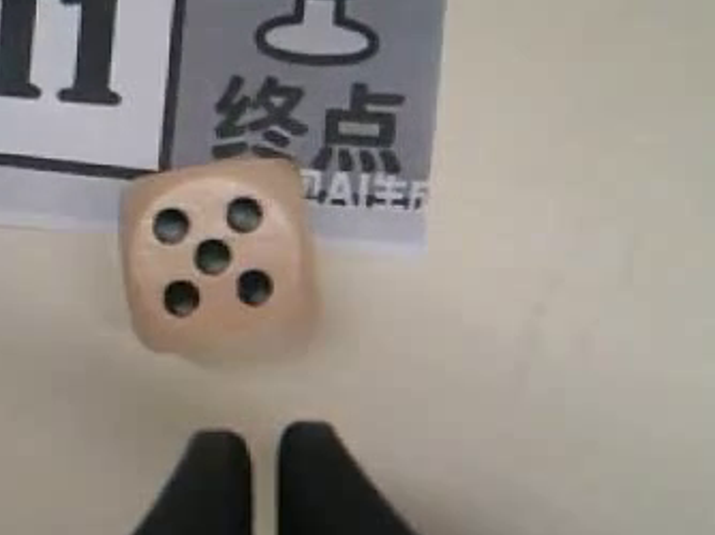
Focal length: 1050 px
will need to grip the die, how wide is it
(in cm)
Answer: 3.0 centimetres
